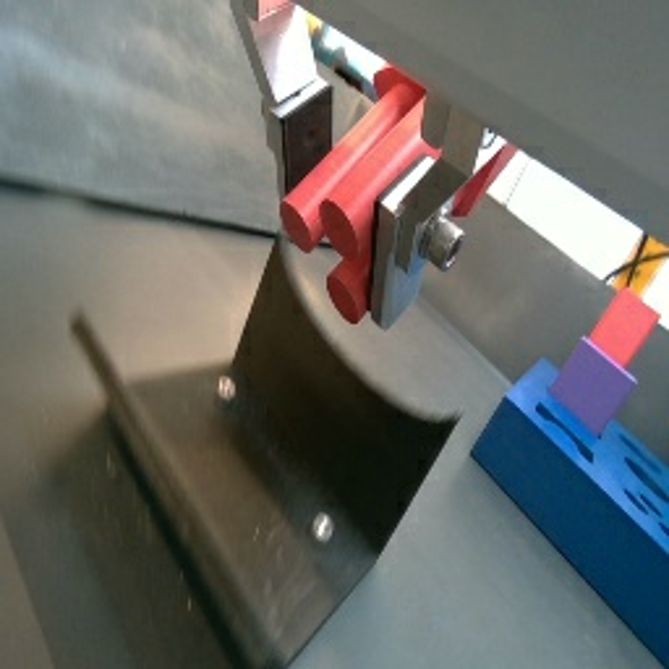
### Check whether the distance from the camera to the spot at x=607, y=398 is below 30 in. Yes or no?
Yes.

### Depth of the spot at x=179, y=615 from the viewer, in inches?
~5.5 in.

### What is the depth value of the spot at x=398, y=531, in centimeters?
~23.1 cm.

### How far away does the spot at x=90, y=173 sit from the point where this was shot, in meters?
~0.296 m.

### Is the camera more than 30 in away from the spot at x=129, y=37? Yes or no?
No.

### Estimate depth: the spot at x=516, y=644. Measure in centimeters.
~21.6 cm.

